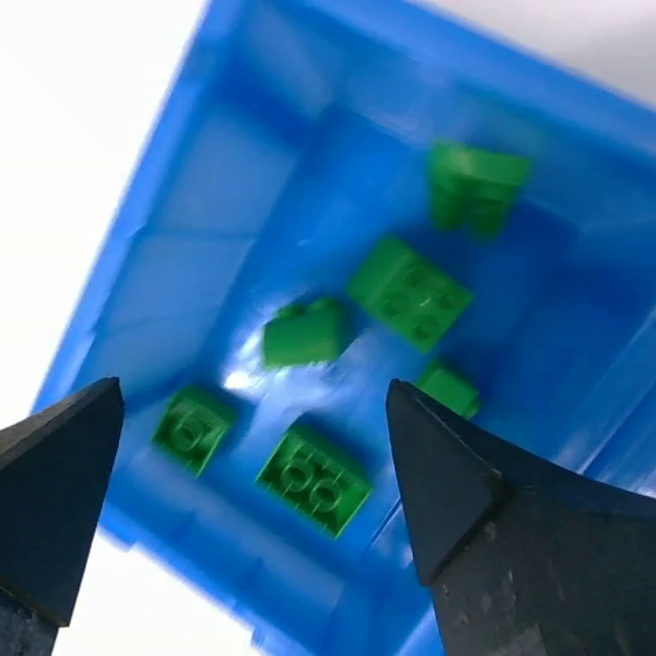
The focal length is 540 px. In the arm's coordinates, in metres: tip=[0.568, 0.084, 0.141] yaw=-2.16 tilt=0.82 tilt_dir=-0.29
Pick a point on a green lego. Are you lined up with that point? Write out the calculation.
Green lego: at (395, 286)
Spot straight below the gripper: (320, 350)
Error right in the picture ≈ 0.030 m
Error up in the picture ≈ 0.027 m
Picture right, in the arm's axes = (cos(yaw), sin(yaw)) = (cos(-2.16), sin(-2.16)) = (-0.556, -0.831)
Picture up, in the arm's axes = (-sin(yaw), cos(yaw)) = (0.831, -0.556)
Move = error right × picture right + error up × picture up = 0.030 × (-0.556, -0.831) + 0.027 × (0.831, -0.556) = (0.006, -0.040) m
Goal = tip + move = (0.568, 0.084) + (0.006, -0.040) = (0.574, 0.044) m
Distance to move = √(0.006² + (-0.040)²) = 0.040 m
Lined up (within 0.02 m)? 0.040 ≥ 0.02, so no
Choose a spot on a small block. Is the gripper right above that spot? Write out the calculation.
Small block: at (196, 422)
Spot straight below the gripper: (320, 350)
Error right in the picture ≈ -0.063 m
Error up in the picture ≈ -0.040 m
Picture right, in the arm's axes = (cos(yaw), sin(yaw)) = (cos(-2.16), sin(-2.16)) = (-0.556, -0.831)
Picture up, in the arm's axes = (-sin(yaw), cos(yaw)) = (0.831, -0.556)
Move = error right × picture right + error up × picture up = -0.063 × (-0.556, -0.831) + (-0.040) × (0.831, -0.556) = (0.002, 0.075) m
Goal = tip + move = (0.568, 0.084) + (0.002, 0.075) = (0.570, 0.159) m
Distance to move = √(0.002² + 0.075²) = 0.075 m
Lined up (within 0.02 m)? 0.075 ≥ 0.02, so no
